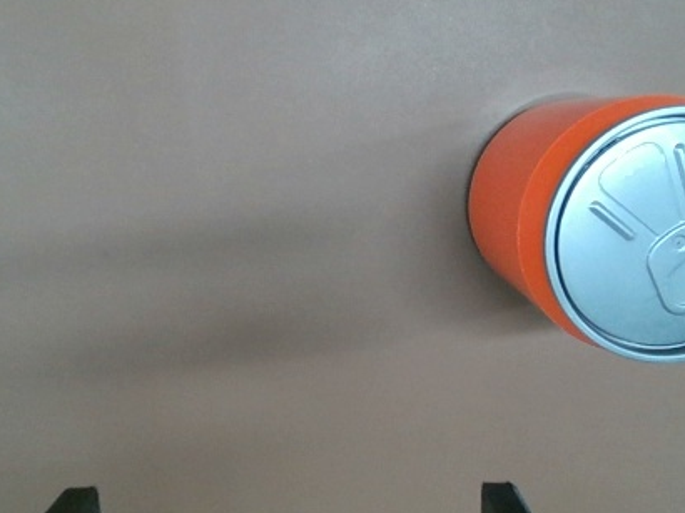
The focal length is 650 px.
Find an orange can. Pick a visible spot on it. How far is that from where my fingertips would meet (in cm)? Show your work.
Where the fingertips would meet: pixel (292, 493), depth ≈ 16.4 cm
Orange can: pixel (644, 218), depth ≈ 40.9 cm
Forward = object depth - fingertip depth = 40.9 - 16.4 = 24.5 cm
Right of the fingertips ≈ 20.7 cm
Down from the fingertips ≈ -8.5 cm
Distance = √(forward² + right² + down²) = √(24.5² + 20.7² + (-8.5)²) = 33.2 cm
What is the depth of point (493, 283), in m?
0.62
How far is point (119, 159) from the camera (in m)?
0.60
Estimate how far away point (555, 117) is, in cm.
48.2
